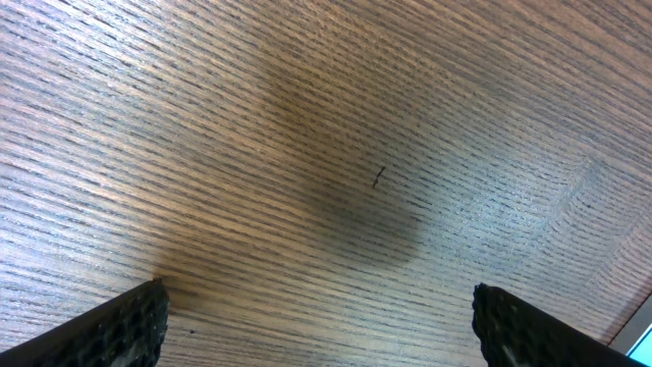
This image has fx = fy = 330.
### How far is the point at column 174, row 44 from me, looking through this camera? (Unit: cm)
The camera is 7.9 centimetres from the point at column 174, row 44.

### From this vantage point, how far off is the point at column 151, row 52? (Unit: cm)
Close to 7.8 centimetres.

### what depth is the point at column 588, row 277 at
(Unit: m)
Looks like 0.132 metres.

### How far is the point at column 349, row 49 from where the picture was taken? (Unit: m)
It's about 0.087 metres away.

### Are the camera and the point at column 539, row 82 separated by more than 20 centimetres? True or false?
False

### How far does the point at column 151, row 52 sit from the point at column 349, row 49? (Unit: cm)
4.9 centimetres

